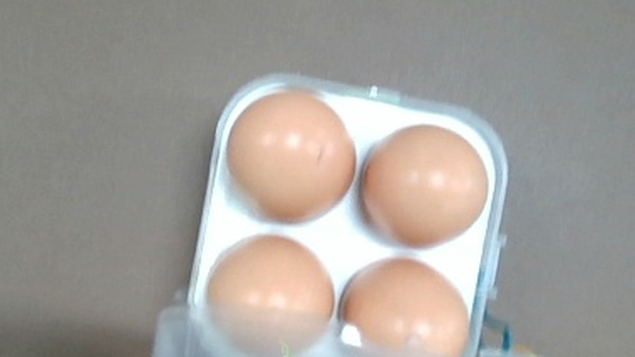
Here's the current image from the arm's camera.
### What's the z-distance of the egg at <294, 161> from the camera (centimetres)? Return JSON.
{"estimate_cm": 20}

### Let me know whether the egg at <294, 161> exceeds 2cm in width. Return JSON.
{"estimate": true}

